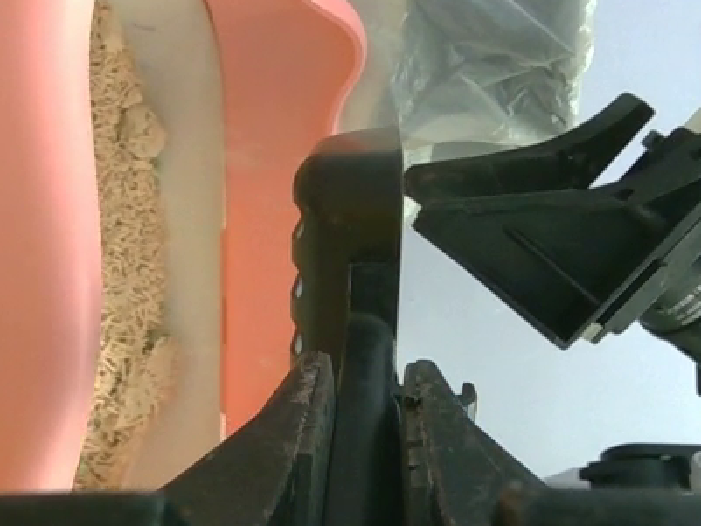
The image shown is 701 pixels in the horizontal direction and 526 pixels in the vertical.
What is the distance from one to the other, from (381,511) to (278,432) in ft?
0.056

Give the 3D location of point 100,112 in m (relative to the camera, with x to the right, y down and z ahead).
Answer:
(-0.123, -0.074, 0.376)

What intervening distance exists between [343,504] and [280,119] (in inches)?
11.96

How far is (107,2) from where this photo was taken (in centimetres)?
36.5

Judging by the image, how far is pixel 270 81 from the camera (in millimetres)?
380

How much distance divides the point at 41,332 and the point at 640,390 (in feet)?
3.168

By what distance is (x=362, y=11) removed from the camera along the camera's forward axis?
1.137ft

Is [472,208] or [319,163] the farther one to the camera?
[472,208]

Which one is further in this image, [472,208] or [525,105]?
[525,105]

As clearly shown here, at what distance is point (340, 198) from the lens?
0.179 meters

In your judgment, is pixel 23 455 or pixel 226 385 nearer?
pixel 23 455

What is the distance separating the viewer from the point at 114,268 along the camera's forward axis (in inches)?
15.02

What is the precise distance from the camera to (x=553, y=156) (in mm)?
350

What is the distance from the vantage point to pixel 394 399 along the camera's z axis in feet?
0.414

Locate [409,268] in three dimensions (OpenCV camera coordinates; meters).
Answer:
(0.078, 0.007, 0.978)

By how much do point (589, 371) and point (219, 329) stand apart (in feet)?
2.316

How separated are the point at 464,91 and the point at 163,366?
0.212 meters

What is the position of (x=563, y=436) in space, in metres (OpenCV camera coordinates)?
(0.296, 0.239, 1.031)

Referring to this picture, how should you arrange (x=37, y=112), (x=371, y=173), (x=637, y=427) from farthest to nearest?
(x=637, y=427), (x=371, y=173), (x=37, y=112)

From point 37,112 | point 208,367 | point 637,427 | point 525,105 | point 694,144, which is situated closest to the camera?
point 37,112

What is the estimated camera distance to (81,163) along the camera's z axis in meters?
0.151

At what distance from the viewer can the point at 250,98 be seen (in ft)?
1.279

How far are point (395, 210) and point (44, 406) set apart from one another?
8.5cm
